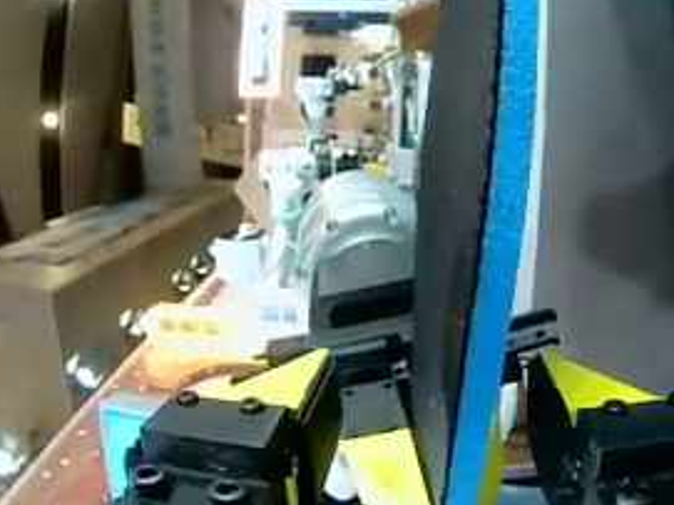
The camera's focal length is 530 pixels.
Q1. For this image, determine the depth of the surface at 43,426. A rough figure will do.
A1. roughly 448 cm

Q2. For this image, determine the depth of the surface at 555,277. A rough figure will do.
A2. roughly 76 cm

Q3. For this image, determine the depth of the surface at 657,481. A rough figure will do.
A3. roughly 7 cm

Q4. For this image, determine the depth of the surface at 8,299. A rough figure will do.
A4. roughly 471 cm

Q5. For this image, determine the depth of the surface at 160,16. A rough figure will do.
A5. roughly 614 cm

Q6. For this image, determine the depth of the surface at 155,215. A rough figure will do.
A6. roughly 682 cm

